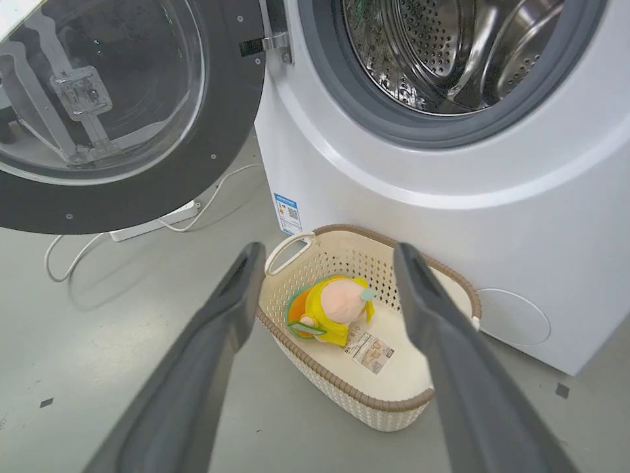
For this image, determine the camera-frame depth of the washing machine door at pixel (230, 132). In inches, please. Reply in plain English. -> The camera depth at the washing machine door at pixel (230, 132) is 19.4 inches.
